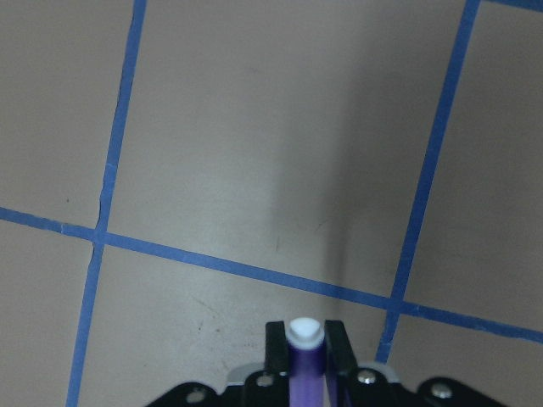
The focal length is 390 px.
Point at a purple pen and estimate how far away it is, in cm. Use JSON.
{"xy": [304, 332], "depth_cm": 14.6}
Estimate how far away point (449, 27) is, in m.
0.287
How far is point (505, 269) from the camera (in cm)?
30.2
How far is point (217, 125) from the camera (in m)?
0.305
